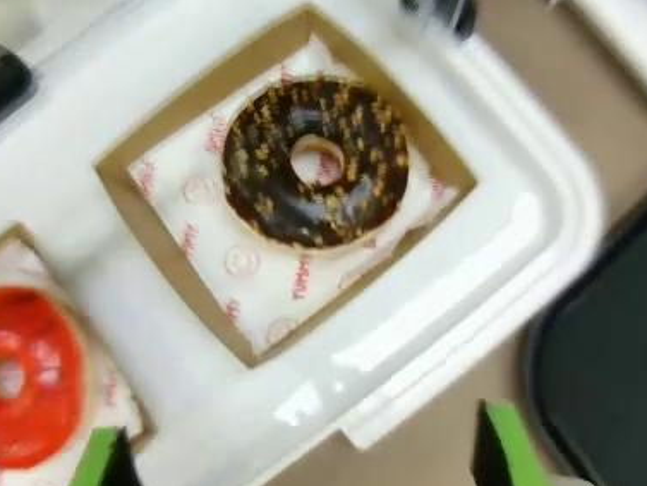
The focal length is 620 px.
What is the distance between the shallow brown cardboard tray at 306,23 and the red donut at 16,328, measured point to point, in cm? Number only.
21.9
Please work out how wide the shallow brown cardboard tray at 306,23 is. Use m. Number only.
0.152
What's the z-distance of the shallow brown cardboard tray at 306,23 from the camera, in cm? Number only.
31.5
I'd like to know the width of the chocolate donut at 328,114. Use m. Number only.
0.088
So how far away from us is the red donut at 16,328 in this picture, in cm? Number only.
28.9
